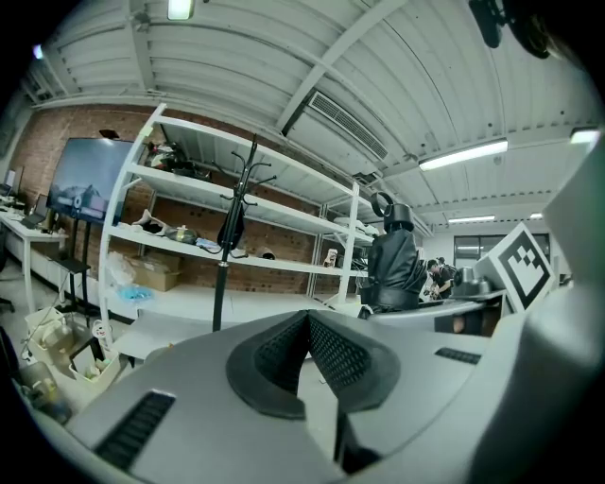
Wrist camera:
Which is closer to where the photo was taken from, the point at <368, 136> or the point at <182, 281>? Reply in plain English.
Answer:
That's the point at <182, 281>.
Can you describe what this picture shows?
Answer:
A fisheye view over a gripper shows a workshop-like room with white shelves, a large screen, a brick wall and a white ceiling with strip lights.
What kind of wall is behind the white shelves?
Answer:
A brick wall
Report the depth value at the coat rack at <226, 251>. Reply in plain English.
Answer:
Its depth is about 0.720 meters.
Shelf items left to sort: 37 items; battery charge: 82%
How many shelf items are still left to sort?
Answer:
There are 37 items left to sort.
What's the camera's distance to the point at <391, 265>? Reply in plain English.
Answer:
0.137 meters from the camera.
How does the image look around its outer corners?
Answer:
Dark, with a fisheye vignette
